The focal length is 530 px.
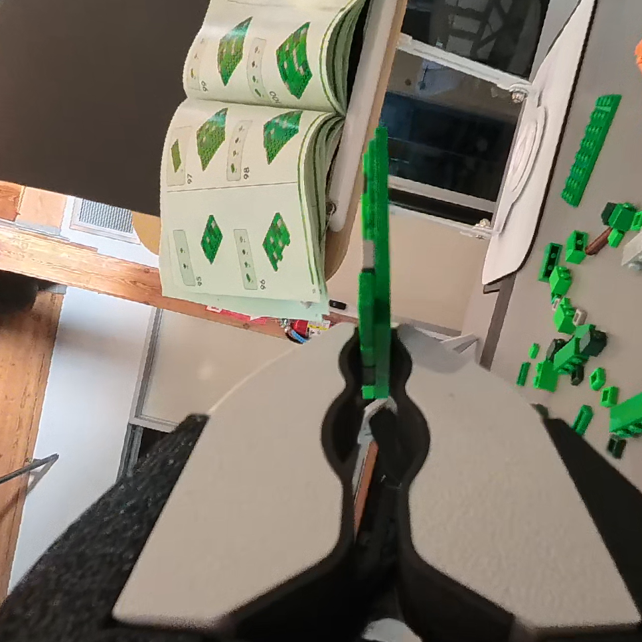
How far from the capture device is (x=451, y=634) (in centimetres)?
6.6

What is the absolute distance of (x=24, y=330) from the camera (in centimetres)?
406.4

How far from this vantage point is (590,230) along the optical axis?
0.973ft

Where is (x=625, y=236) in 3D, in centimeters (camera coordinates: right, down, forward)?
(14.7, -3.9, 24.5)

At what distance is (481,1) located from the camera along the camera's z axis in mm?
3984

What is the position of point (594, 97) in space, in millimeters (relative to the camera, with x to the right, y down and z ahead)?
(186, -147, 355)

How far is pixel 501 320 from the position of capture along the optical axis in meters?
0.447

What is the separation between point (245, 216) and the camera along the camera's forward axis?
478mm

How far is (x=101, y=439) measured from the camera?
4.116 m

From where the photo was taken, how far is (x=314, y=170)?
17.88 inches

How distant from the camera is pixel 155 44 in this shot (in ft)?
1.874
